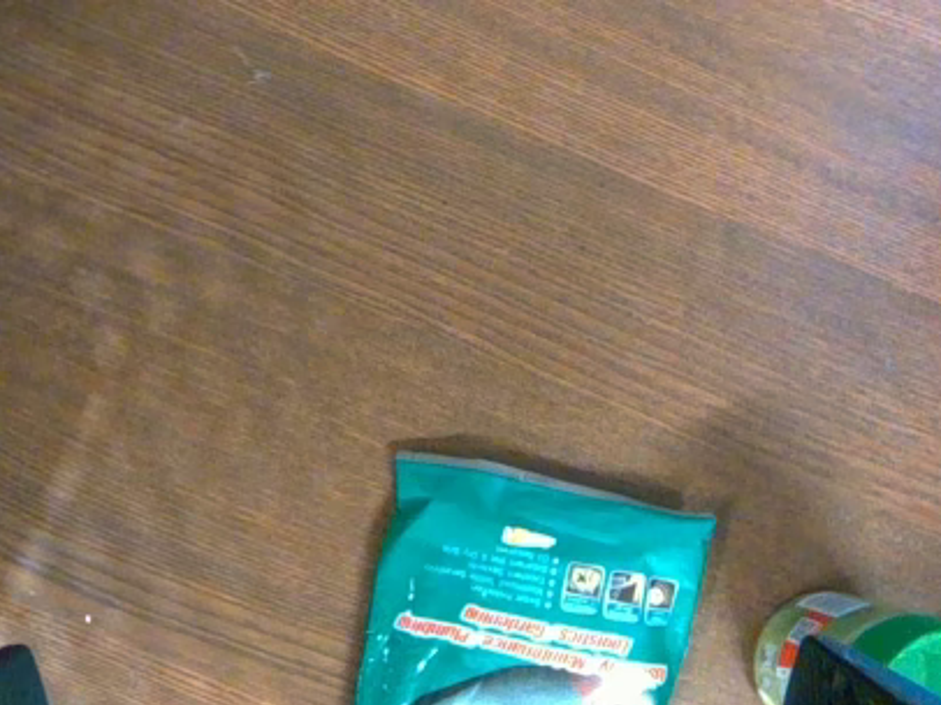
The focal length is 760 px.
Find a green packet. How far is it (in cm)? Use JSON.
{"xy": [541, 571], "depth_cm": 31.2}
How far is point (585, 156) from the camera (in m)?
0.35
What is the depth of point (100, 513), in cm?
32.9
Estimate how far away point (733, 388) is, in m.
0.35
